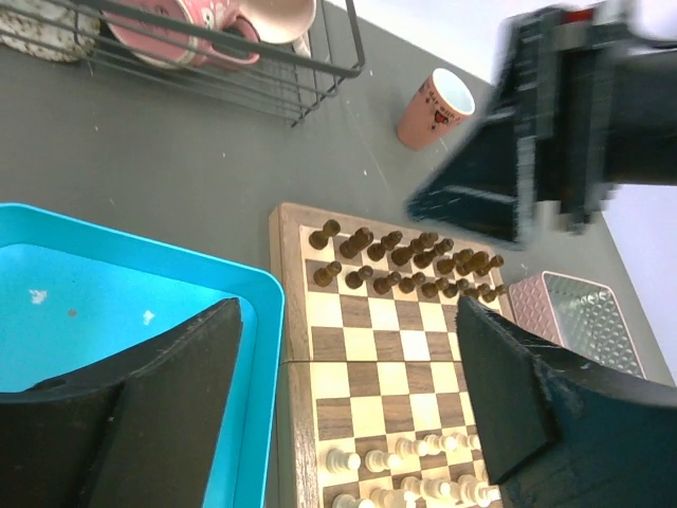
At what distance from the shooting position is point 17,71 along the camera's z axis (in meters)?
0.319

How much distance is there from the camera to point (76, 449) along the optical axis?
2.41 inches

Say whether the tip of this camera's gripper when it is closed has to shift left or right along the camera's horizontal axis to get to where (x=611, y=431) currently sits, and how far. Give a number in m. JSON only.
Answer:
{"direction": "right", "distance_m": 0.039}

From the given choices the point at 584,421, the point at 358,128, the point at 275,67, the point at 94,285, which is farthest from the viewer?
the point at 358,128

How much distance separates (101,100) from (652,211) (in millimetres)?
916

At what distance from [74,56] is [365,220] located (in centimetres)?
28.6

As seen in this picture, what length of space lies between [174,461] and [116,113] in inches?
13.45

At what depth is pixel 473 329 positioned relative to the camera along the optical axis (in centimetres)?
12.8

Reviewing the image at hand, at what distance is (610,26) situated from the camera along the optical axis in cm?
16.3

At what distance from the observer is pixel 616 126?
17.0cm

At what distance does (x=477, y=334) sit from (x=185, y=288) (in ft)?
0.828

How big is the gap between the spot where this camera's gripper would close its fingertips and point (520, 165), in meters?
0.101

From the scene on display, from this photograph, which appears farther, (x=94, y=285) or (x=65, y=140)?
(x=65, y=140)

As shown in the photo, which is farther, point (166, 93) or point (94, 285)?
point (166, 93)

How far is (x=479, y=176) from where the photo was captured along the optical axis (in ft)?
0.683

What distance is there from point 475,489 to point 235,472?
0.188 m

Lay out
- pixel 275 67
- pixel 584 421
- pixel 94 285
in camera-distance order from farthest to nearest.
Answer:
pixel 275 67 > pixel 94 285 > pixel 584 421

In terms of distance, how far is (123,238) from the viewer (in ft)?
0.839

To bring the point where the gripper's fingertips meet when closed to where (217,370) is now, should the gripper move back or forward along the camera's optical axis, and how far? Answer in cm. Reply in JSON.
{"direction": "back", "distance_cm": 2.6}

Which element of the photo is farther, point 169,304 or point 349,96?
point 349,96

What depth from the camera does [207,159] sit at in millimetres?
379

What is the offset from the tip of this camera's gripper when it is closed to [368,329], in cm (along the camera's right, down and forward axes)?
(2.1, 4.6, 21.3)

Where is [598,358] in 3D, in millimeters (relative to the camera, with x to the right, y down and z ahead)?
(362, 147, 583)

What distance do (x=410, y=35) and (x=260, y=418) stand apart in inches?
25.53

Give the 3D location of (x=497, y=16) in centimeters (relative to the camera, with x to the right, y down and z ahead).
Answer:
(25.7, -39.8, 68.2)

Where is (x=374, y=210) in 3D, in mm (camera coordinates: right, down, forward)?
(35, -51, 469)

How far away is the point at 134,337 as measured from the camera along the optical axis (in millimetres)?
285
